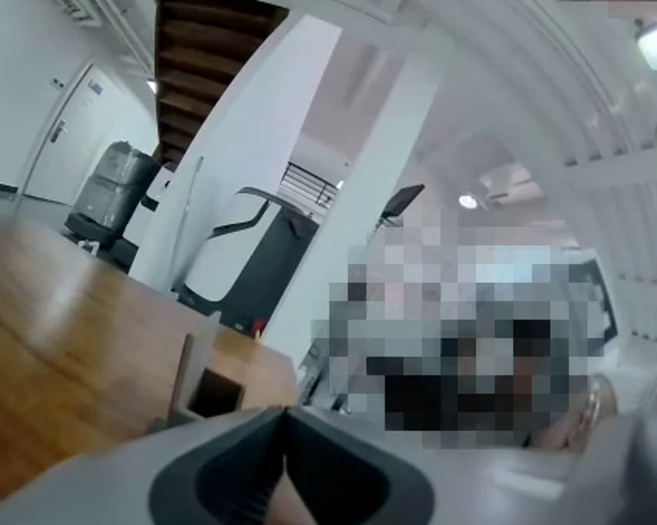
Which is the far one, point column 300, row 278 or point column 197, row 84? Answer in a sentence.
That would be point column 197, row 84.
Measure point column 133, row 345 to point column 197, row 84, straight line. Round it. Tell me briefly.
Around 2.7 m.
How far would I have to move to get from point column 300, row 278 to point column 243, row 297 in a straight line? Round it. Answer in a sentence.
That's roughly 0.5 m.
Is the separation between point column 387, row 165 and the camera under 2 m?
Yep.
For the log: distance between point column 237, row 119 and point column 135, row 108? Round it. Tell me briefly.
Looks like 3.4 m.
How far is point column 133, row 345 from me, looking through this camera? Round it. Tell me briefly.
0.3 m, roughly.
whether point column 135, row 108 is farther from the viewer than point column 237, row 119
Yep.
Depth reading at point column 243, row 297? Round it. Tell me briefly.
About 1.3 m.
